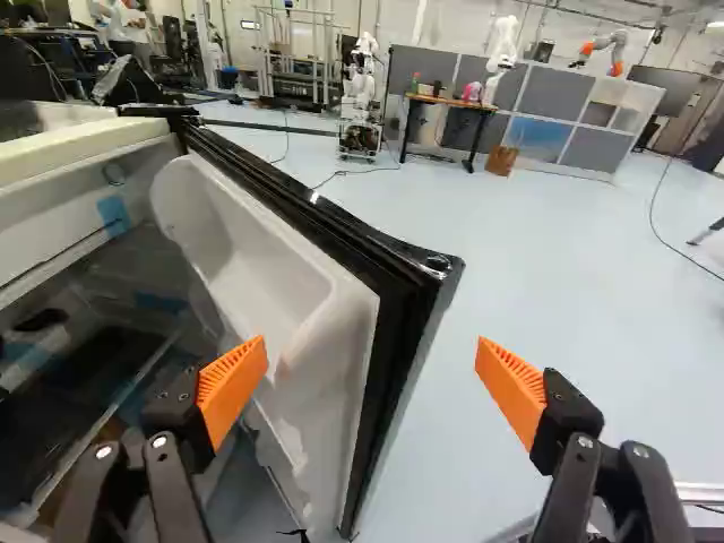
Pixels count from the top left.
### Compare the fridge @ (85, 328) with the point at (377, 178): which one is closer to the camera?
the fridge @ (85, 328)

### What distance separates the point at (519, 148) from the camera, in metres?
about 3.584m

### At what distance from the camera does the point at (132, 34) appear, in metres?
about 3.967m

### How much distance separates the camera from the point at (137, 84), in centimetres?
about 367.1cm

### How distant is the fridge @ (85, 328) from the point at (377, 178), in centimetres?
about 262.2cm

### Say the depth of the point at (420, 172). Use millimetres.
about 3144mm

